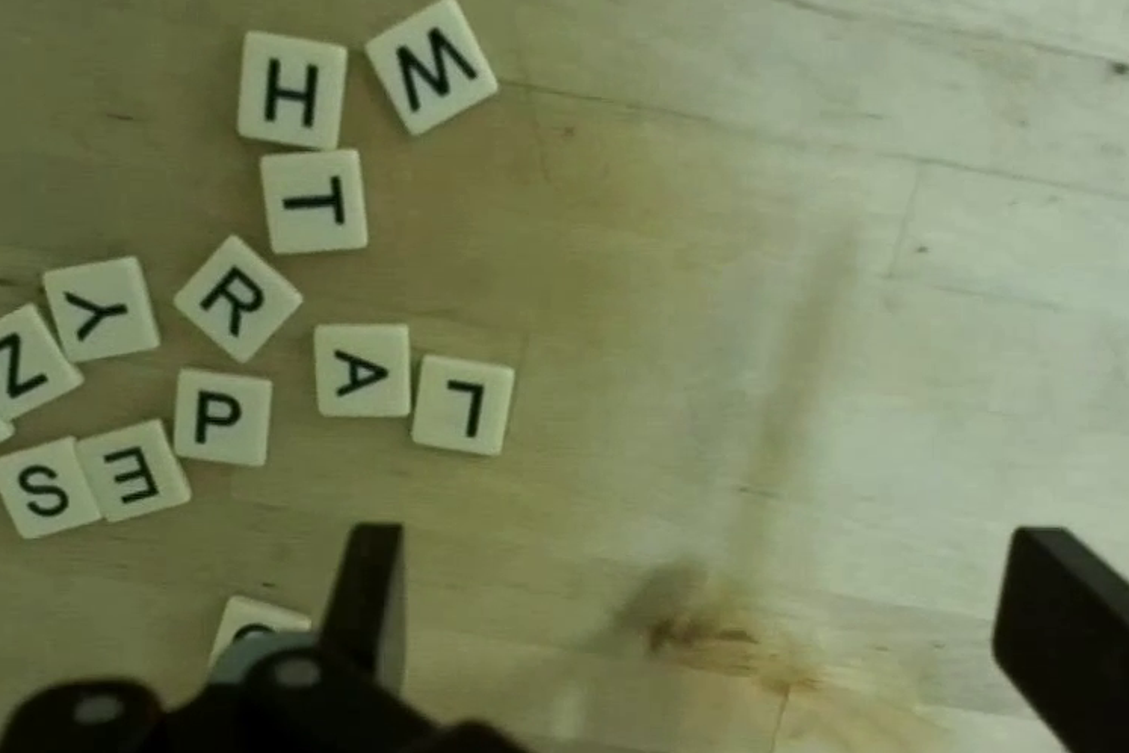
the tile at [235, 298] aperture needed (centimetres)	1.9
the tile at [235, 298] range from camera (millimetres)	218
